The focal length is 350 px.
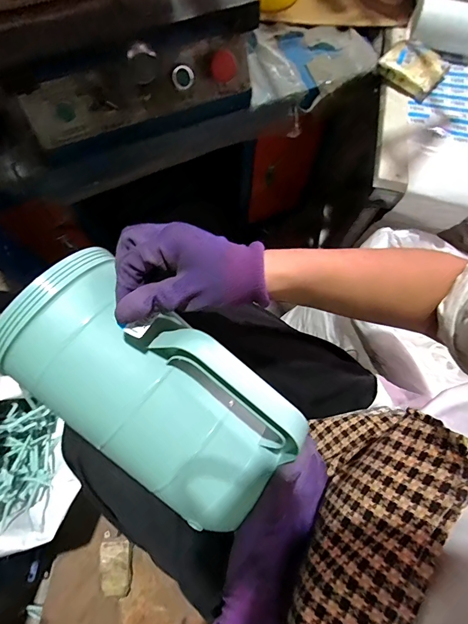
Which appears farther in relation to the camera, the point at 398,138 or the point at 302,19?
the point at 302,19

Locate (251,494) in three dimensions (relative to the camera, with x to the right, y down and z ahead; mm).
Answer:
(16, 163, 313)

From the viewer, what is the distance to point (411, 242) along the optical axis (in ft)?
2.040

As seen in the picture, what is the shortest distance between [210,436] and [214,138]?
1.623 ft

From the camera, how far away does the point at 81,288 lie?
1.092ft

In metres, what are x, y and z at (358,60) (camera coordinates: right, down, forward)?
(0.229, -0.462, 0.644)

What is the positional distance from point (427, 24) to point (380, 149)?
0.243 meters

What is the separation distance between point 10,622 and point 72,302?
3.271ft

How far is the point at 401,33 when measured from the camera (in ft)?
2.081

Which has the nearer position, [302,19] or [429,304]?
[429,304]

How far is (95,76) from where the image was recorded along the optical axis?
49.2 cm

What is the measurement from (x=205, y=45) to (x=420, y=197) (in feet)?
1.299

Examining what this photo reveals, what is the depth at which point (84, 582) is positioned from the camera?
0.767m

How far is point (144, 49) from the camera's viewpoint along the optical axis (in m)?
0.444

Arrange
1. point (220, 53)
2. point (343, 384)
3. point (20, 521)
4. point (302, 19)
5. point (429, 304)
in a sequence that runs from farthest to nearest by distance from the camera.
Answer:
point (302, 19)
point (20, 521)
point (220, 53)
point (343, 384)
point (429, 304)

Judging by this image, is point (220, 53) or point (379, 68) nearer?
point (220, 53)

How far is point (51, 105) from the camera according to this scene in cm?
48.7

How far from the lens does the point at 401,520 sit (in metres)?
0.237

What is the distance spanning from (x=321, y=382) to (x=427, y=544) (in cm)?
23.5

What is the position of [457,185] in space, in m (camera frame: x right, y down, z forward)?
(0.344, -0.195, 0.541)

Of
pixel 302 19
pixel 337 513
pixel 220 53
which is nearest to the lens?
pixel 337 513

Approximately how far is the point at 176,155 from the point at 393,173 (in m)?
0.358

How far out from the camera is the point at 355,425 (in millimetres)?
404
